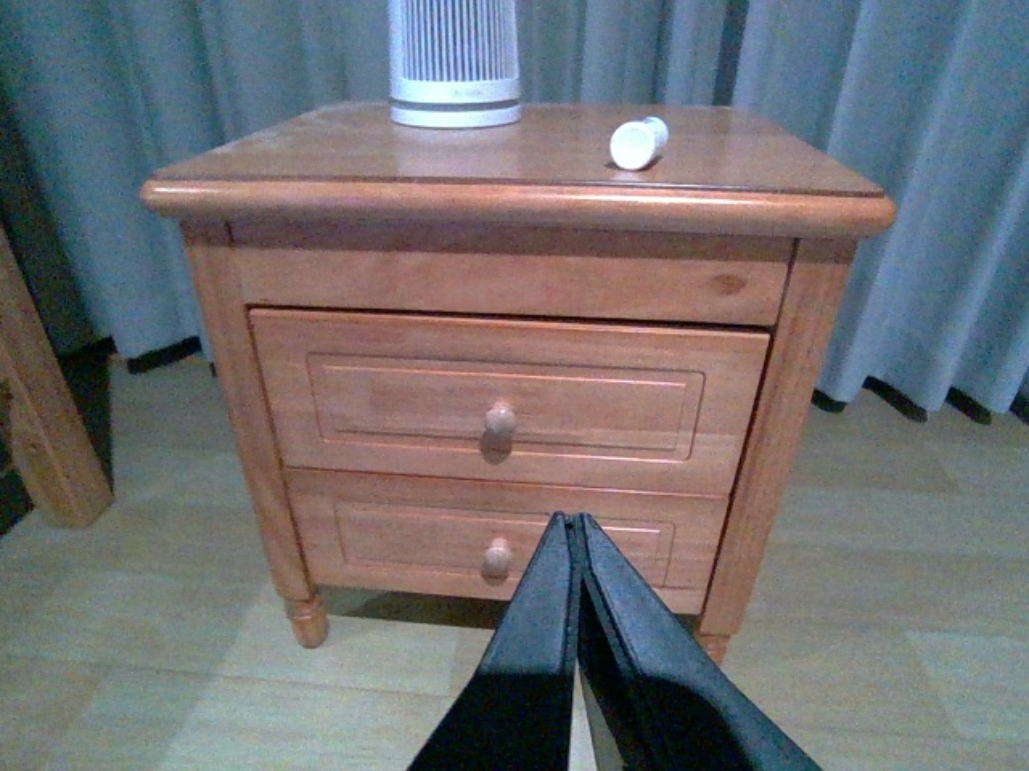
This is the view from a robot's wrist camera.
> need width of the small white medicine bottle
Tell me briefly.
3.0 cm wide.
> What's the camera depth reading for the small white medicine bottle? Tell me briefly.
42.6 cm or so.
